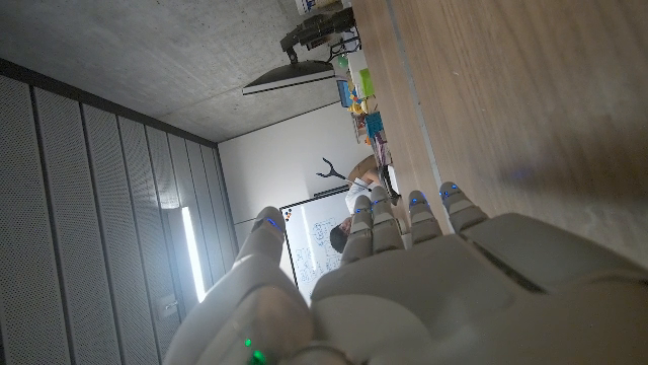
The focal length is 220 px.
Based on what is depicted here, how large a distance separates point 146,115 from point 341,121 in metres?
1.72

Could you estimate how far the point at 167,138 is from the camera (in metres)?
1.94

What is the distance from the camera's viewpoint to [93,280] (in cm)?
121.5

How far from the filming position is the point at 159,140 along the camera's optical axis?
184.8 centimetres

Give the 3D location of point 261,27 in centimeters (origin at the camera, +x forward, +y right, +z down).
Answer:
(131.9, -37.3, -89.5)

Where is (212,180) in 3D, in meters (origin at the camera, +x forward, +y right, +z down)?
(2.359, -1.188, -0.124)

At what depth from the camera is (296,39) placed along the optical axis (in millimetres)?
909

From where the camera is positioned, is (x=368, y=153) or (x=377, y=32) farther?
(x=368, y=153)

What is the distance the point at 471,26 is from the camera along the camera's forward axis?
0.492ft

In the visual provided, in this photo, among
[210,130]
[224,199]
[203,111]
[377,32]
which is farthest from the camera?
[224,199]

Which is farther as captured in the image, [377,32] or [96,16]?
[96,16]

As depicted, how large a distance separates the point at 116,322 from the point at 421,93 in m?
1.81

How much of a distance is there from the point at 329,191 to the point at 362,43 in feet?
5.19

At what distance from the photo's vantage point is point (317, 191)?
94.68 inches

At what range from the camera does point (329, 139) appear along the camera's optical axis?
7.922 ft

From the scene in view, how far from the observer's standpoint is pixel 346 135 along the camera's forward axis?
2.39 metres

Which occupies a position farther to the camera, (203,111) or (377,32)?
(203,111)

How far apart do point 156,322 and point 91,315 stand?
377mm

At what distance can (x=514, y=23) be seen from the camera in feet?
0.38

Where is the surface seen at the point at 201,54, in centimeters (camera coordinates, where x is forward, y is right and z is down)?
(137.8, -75.6, -78.6)

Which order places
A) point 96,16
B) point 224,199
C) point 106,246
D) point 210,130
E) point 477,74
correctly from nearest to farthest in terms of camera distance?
point 477,74
point 96,16
point 106,246
point 210,130
point 224,199

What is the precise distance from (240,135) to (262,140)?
26.1 centimetres

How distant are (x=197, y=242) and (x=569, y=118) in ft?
7.48
